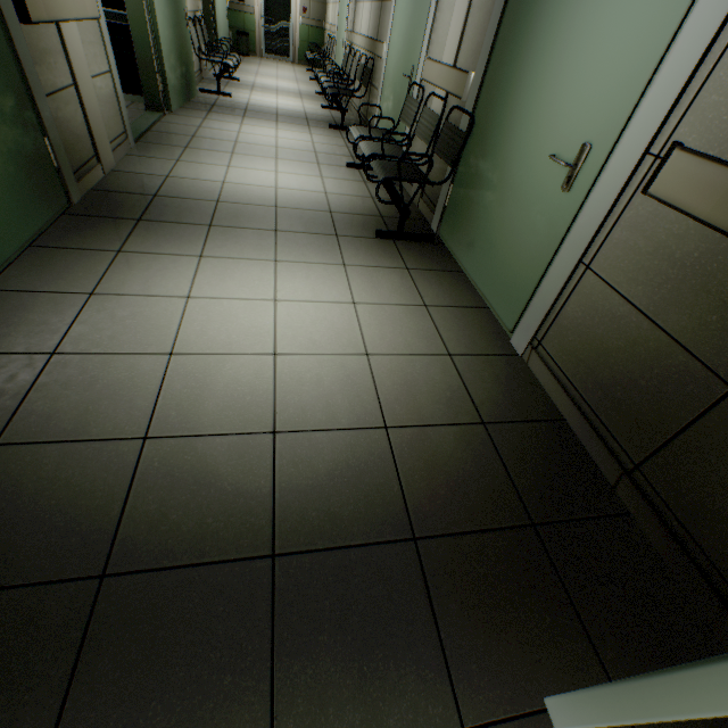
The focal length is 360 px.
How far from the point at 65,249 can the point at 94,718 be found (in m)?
2.47

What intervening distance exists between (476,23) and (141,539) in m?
3.90

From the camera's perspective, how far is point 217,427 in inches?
60.7

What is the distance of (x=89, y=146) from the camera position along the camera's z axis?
3.02 m

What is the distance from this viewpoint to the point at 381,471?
1512 millimetres

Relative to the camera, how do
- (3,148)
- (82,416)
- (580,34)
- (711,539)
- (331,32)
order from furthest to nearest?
(331,32)
(3,148)
(580,34)
(82,416)
(711,539)

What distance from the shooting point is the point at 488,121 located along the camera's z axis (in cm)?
259

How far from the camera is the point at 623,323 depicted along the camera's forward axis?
1.60 m

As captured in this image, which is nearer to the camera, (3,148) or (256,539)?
(256,539)

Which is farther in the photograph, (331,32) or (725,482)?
(331,32)

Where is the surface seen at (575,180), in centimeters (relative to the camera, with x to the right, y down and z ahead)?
(106, -93, 184)

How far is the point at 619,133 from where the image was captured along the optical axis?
5.24ft

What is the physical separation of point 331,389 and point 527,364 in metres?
1.22

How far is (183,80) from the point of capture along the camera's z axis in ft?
17.7

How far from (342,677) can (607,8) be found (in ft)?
9.25

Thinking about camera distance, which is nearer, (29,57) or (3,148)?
(3,148)

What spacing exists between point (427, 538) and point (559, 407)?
1.09 meters

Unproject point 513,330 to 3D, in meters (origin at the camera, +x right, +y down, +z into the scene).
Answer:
(0.96, -0.22, 2.34)

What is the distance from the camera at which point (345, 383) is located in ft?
6.05

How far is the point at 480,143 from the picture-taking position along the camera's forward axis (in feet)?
8.84

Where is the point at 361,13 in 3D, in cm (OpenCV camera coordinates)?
(-5, -641, 665)

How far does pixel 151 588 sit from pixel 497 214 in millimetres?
2688

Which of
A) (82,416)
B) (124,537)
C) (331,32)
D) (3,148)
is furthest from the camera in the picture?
(331,32)
